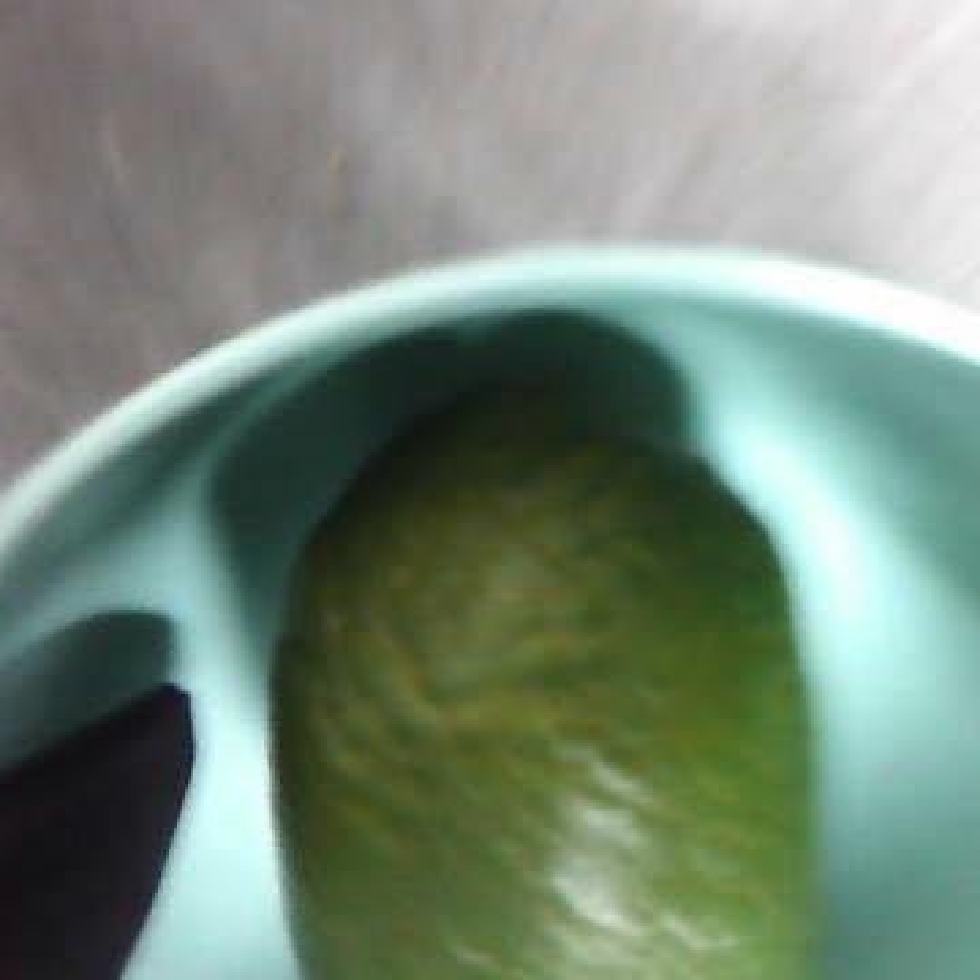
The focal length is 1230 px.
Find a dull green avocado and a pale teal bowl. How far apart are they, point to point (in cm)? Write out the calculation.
Dull green avocado: at (545, 771), depth ≈ 10.5 cm
Pale teal bowl: at (959, 581), depth ≈ 14.6 cm
Difference in the image plane ≈ 4.7 cm
Depth difference = 14.6 − 10.5 = 4.1 cm
Straight-line distance = √(difference in the image plane² + depth difference²) = √(4.7² + 4.1²) = 6.2 cm
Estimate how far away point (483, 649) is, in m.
0.107
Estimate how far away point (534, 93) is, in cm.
14.5
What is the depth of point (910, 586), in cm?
14.9
